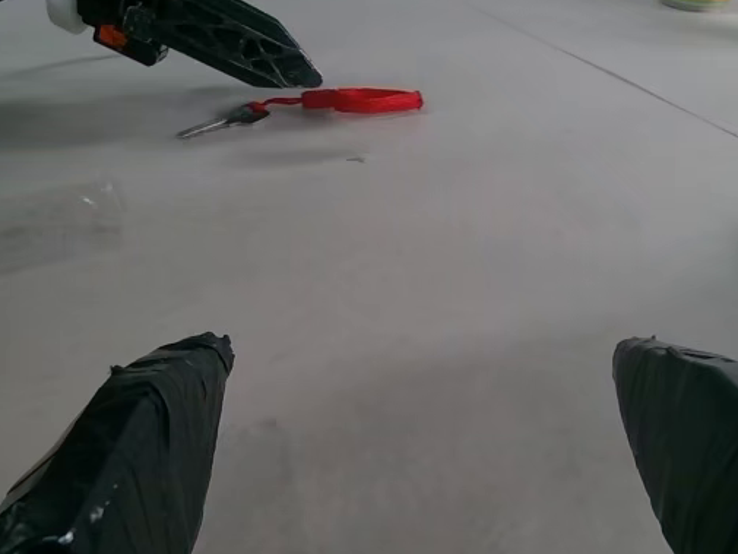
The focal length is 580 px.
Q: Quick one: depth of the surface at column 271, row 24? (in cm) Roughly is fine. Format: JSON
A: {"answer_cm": 27}
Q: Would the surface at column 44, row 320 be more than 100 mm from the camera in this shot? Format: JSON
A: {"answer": true}
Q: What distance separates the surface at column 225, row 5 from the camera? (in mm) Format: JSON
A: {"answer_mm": 259}
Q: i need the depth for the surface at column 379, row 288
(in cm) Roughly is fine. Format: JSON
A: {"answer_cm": 20}
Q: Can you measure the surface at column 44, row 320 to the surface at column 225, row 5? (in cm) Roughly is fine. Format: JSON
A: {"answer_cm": 16}
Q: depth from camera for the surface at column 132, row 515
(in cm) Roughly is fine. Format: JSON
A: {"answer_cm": 6}
